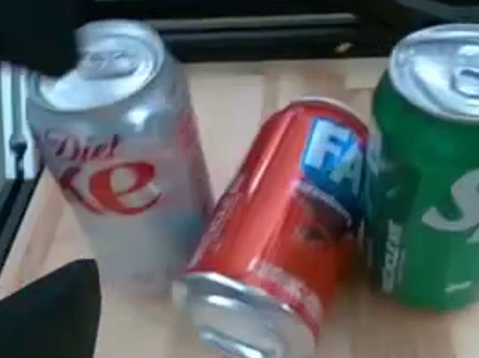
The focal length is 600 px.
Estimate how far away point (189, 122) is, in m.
0.24
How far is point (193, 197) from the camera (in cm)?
25.9
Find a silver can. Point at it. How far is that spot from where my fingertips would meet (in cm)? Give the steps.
Where the fingertips would meet: pixel (324, 290), depth ≈ 10.9 cm
Silver can: pixel (111, 114), depth ≈ 21.2 cm
Ahead = object depth − fingertip depth = 21.2 − 10.9 = 10.3 cm
Right of the fingertips ≈ -6.6 cm
Down from the fingertips ≈ -4.5 cm
Straight-line distance = √(ahead² + right² + down²) = √(10.3² + (-6.6)² + (-4.5)²) = 13.0 cm
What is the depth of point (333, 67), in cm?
40.6
